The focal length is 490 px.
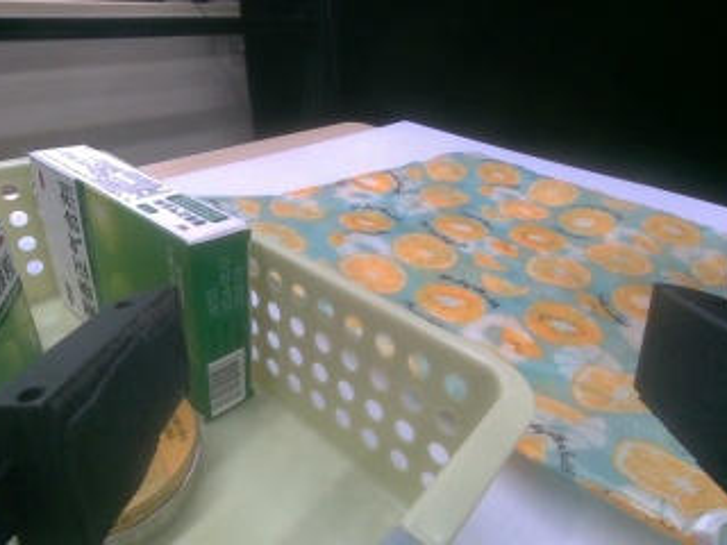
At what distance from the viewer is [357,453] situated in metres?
0.21

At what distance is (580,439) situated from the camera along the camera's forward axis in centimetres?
23.3

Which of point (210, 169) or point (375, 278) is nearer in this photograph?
point (375, 278)

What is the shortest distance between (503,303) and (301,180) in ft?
0.83

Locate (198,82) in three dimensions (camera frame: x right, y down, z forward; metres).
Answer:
(-0.540, -0.622, 1.612)

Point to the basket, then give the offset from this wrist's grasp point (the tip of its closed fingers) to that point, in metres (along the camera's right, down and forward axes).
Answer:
[360,350], offset (-0.011, 0.022, 0.075)

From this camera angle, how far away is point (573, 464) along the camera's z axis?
0.722 feet

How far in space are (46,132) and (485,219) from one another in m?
1.39

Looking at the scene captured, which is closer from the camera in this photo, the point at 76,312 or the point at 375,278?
the point at 76,312

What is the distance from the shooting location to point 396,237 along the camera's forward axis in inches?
15.56

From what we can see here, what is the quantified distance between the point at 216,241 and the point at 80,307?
5.44 inches

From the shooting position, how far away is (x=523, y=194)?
489 millimetres

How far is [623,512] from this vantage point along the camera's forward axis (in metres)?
0.20

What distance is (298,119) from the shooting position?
1.68 meters

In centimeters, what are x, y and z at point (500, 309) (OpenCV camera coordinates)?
(9.0, 2.5, 32.2)

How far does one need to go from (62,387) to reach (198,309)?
5.47 inches

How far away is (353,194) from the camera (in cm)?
46.3
